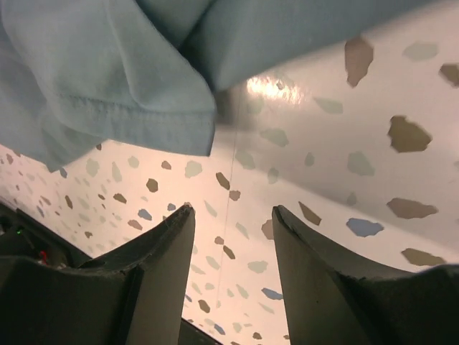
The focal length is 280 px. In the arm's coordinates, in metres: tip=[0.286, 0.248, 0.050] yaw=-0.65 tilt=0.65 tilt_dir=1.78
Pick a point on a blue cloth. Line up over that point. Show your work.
Blue cloth: pixel (128, 71)
Going straight down, the gripper lands at: (261, 182)
Gap right in the picture ≈ -0.056 m
Gap up in the picture ≈ 0.067 m
Picture right, in the arm's axes = (cos(yaw), sin(yaw)) = (cos(-0.65), sin(-0.65)) = (0.796, -0.605)
Picture up, in the arm's axes = (-sin(yaw), cos(yaw)) = (0.605, 0.796)
Move = gap right × picture right + gap up × picture up = -0.056 × (0.796, -0.605) + 0.067 × (0.605, 0.796) = (-0.004, 0.087) m
Goal = tip + move = (0.286, 0.248) + (-0.004, 0.087) = (0.282, 0.335) m
Distance to move = √((-0.004)² + 0.087²) = 0.087 m
Lined up already (within 0.02 m)? 0.087 ≥ 0.02, so no
